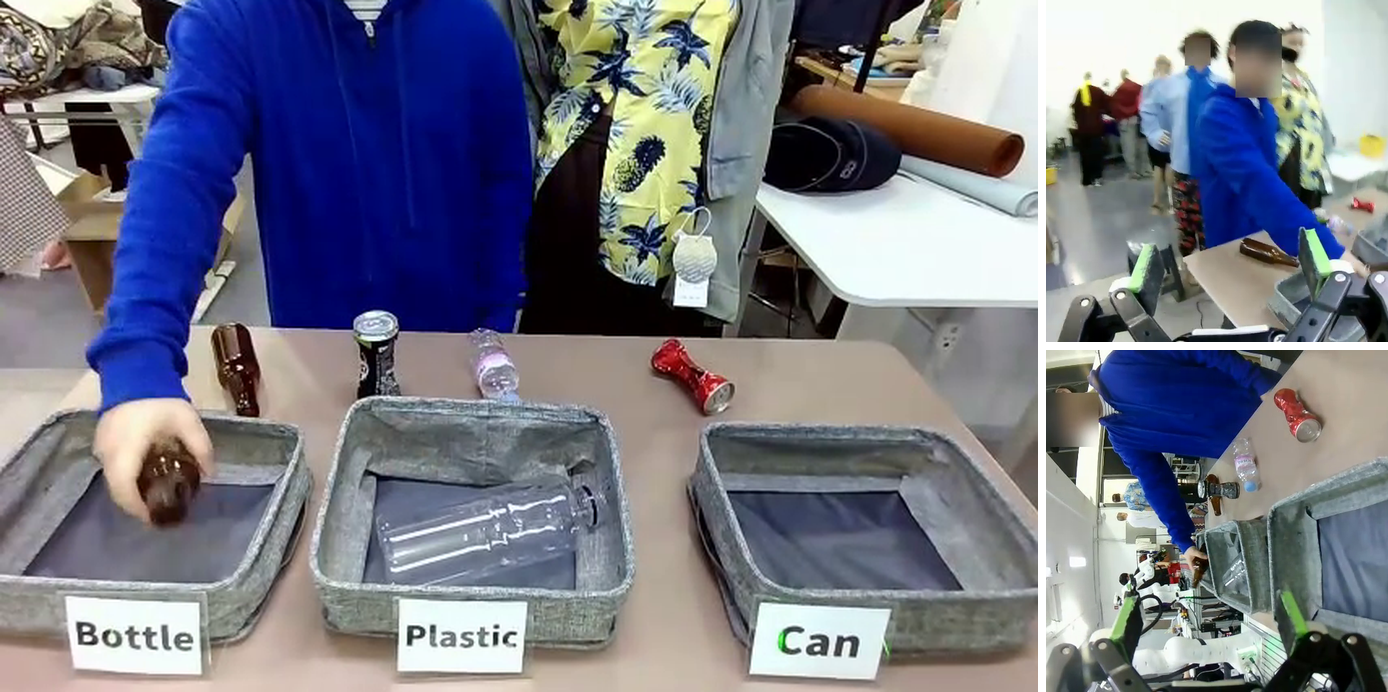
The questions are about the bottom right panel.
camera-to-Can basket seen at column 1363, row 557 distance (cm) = 32.6
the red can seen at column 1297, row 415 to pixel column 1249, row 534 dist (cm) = 26.4
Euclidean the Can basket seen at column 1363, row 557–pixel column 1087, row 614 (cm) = 477.6
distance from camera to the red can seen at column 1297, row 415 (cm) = 41.8
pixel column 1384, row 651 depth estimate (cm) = 24.7
